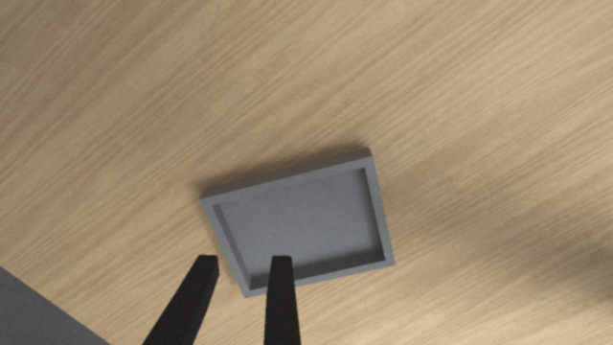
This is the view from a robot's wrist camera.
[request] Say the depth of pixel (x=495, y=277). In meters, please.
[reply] 0.344 m.
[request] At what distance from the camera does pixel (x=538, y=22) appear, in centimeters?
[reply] 25.0 cm.
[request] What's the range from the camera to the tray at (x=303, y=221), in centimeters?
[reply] 31.1 cm.
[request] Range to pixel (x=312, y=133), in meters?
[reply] 0.281 m.
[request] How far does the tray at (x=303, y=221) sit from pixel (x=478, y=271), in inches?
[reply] 6.6 in.
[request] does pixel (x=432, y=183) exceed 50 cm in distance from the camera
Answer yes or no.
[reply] No.
